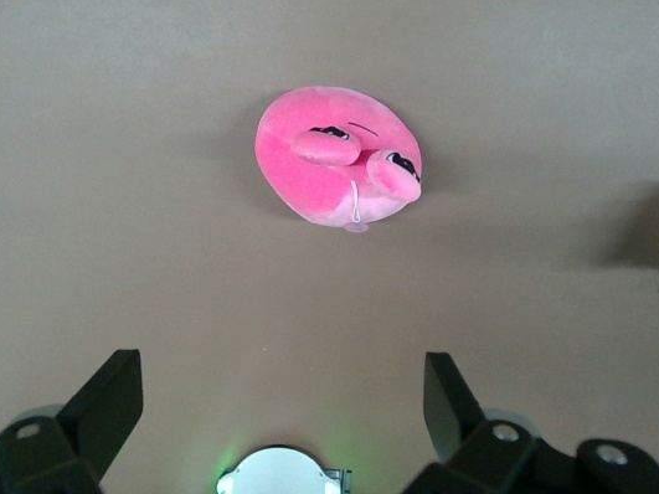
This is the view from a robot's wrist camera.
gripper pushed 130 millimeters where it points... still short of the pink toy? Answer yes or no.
Yes.
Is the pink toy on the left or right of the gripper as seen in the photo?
It's right for the pink toy.
